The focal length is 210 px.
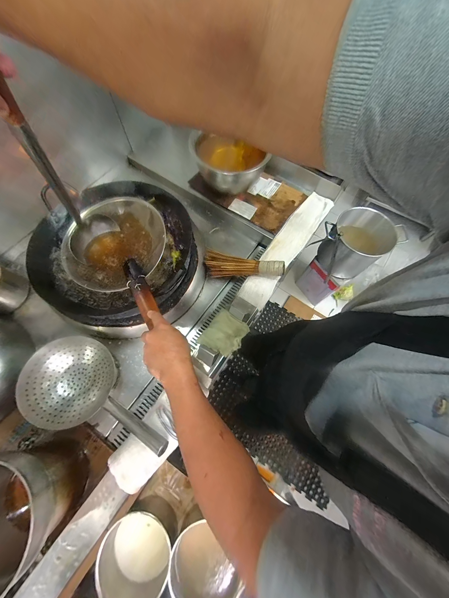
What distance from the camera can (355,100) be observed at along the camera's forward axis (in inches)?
4.65

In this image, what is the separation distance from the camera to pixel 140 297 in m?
0.498

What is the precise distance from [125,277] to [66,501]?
52.2 cm

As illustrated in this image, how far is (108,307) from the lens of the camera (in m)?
0.532

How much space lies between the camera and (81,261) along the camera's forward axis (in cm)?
57.2

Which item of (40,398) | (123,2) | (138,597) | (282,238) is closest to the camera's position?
(123,2)

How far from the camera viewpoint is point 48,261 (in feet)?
1.889

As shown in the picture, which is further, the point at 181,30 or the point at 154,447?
the point at 154,447

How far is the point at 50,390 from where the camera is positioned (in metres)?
0.589

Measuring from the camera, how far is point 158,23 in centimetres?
11.8

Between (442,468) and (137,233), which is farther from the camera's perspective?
(137,233)

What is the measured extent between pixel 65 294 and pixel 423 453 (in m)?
0.690

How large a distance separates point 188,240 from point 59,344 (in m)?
0.481

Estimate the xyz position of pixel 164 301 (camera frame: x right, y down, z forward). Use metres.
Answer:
(-0.185, 0.007, 0.643)

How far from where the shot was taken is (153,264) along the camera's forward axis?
591mm

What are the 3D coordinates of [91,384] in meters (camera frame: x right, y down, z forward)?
(-0.395, 0.252, 0.618)

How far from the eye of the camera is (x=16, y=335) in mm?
660

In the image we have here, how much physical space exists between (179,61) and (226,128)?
1.91 inches

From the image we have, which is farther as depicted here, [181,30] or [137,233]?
[137,233]

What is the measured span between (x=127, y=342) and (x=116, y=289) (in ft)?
0.743

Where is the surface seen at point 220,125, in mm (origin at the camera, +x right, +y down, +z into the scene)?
(-4, -139, 168)

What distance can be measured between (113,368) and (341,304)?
1462mm

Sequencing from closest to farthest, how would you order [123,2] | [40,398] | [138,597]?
[123,2] → [138,597] → [40,398]
